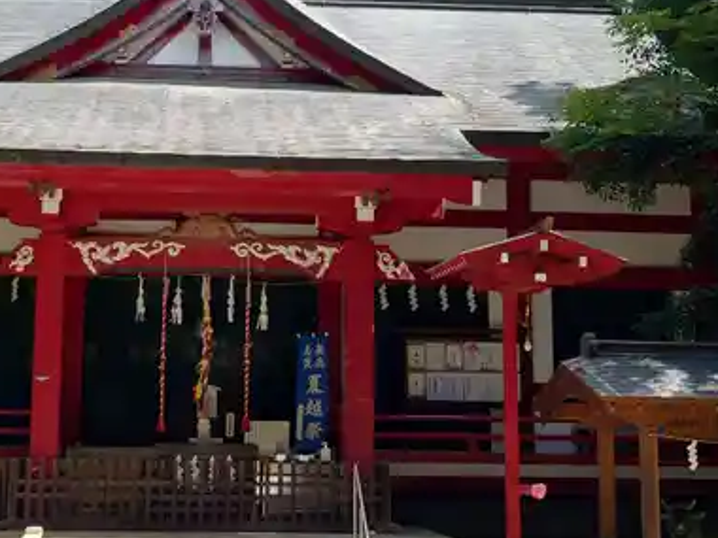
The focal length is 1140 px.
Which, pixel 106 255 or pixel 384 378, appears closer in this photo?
pixel 106 255

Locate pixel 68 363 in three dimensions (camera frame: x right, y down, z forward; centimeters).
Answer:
(-357, 116, 1378)

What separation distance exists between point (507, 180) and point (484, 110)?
0.94 m

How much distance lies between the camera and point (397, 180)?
11621 mm

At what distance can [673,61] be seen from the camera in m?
12.5

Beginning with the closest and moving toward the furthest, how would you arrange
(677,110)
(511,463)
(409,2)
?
(511,463) → (677,110) → (409,2)

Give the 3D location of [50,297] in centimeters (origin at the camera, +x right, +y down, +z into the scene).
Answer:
(-316, 29, 1146)

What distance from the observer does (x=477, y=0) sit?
21085 mm

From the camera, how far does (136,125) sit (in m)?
11.9

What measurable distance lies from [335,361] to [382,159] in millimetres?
3781

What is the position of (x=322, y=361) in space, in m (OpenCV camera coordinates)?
(-0.47, 1.17, 14.36)

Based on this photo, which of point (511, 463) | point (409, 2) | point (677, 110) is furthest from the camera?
point (409, 2)

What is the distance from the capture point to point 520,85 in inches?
623

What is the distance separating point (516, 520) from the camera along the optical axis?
1004 cm

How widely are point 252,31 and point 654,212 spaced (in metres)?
5.49

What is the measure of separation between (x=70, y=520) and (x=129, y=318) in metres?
4.03

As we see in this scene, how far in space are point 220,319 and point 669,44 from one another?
6430 millimetres

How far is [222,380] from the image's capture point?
1482cm

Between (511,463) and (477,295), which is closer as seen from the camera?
(511,463)

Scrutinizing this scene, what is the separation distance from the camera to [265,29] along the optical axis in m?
13.9

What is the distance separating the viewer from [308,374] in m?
14.4

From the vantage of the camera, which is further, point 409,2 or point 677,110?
point 409,2

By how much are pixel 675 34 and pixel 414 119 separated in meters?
2.90
